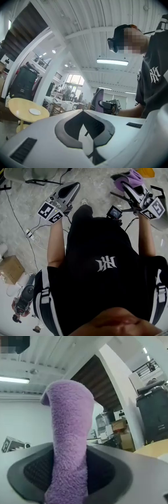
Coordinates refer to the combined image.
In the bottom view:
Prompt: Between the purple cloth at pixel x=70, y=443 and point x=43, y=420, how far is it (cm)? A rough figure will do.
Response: That's roughly 309 centimeters.

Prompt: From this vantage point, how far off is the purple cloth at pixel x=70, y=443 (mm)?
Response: Estimated at 87 millimeters.

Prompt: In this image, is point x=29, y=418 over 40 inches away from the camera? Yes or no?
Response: Yes

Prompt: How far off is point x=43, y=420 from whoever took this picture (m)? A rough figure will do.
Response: Roughly 2.86 meters.

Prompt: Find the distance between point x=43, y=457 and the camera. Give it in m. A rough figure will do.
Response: It's about 0.08 meters away.

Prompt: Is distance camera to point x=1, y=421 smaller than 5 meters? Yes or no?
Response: Yes

